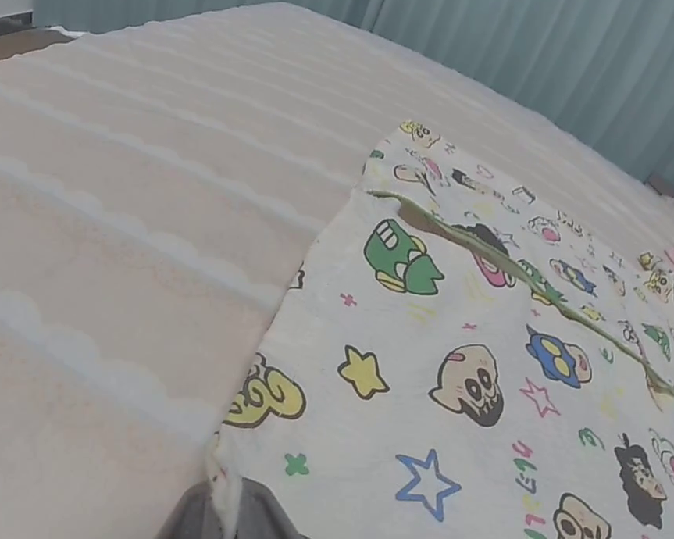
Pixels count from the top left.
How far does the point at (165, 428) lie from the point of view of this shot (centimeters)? 12.2 centimeters
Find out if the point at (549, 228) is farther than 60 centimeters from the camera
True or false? False
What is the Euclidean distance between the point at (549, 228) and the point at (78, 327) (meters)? 0.432 meters
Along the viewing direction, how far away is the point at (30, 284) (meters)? 0.136 meters
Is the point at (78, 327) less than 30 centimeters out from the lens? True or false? True
